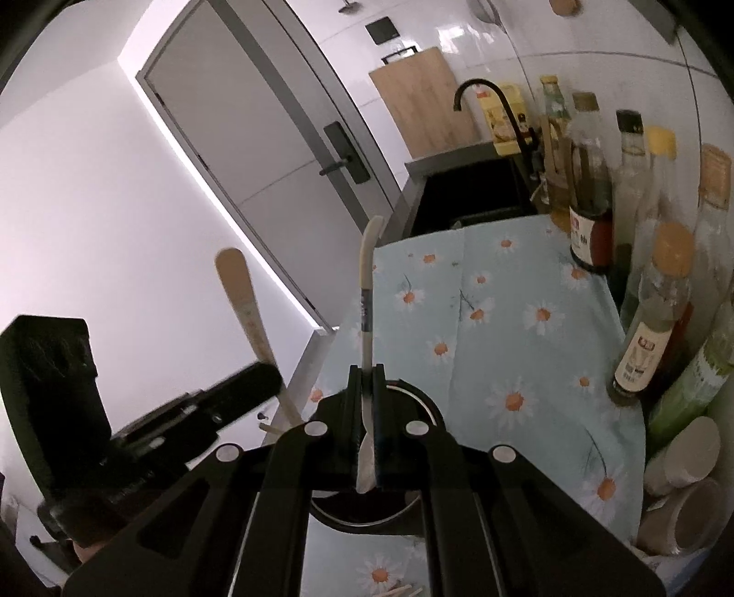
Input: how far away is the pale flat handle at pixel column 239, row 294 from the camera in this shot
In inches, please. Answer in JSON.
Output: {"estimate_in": 6.2}
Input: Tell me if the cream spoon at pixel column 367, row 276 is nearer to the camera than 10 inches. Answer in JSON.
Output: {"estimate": true}
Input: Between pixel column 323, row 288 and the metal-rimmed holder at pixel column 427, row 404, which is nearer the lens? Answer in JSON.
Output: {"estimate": "metal-rimmed holder at pixel column 427, row 404"}
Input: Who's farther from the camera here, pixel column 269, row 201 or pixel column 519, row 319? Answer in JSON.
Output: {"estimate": "pixel column 269, row 201"}
